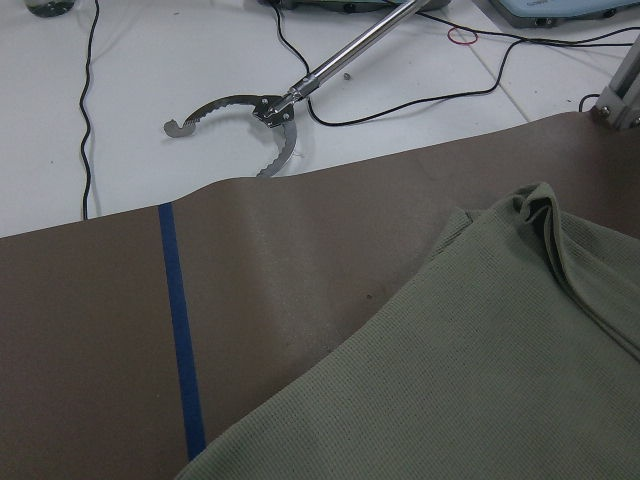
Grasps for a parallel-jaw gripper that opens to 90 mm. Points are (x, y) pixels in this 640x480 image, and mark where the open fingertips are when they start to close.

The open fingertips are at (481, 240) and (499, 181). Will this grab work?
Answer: No

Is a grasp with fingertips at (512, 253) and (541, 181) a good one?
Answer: Yes

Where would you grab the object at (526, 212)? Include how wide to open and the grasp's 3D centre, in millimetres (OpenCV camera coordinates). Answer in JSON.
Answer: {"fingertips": [[469, 208], [580, 241]], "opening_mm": 76, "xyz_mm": [142, -13, 324]}

